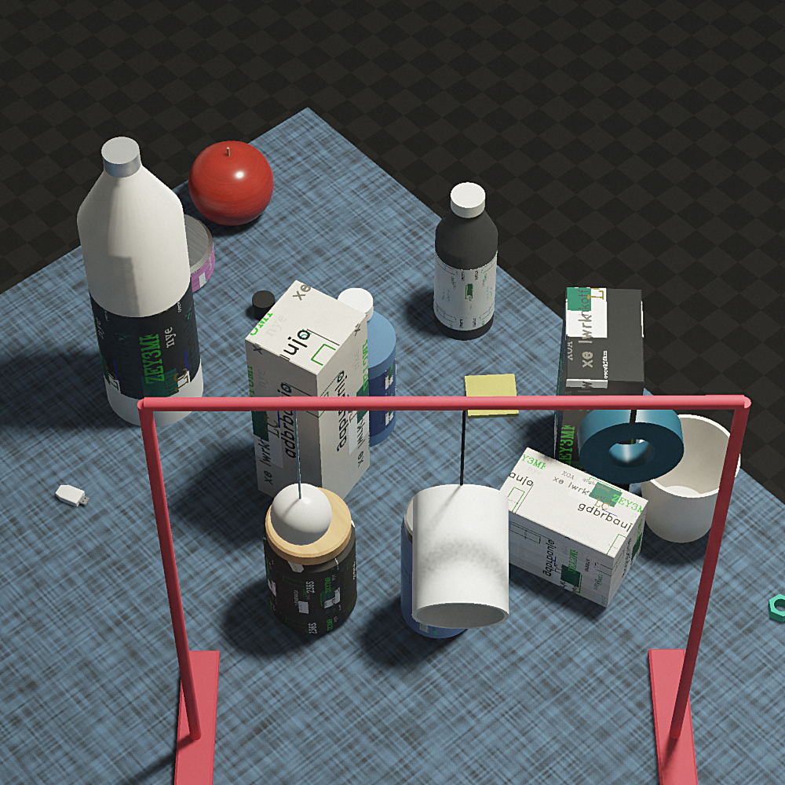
### How far back from the lens is the ball at (x=301, y=514) in cm? Roughly is fine. Say it as you would aloud.
One hundred forty-seven centimetres

### does the bottle at (x=140, y=286) exceed 350 centimetres in distance from the camera
No

### From where the camera sits, does the cup at (x=688, y=478) lie nearer than the mug at (x=460, y=556)?
No

### What depth would a depth sensor at the camera report for the surface at (x=770, y=122) in cm? Roughly is fine. Say it as you would aloud.
Three hundred twenty-eight centimetres

### What depth does the camera see the surface at (x=334, y=290) at in cm? Roughly is fine. Say it as you would aloud.
Two hundred four centimetres

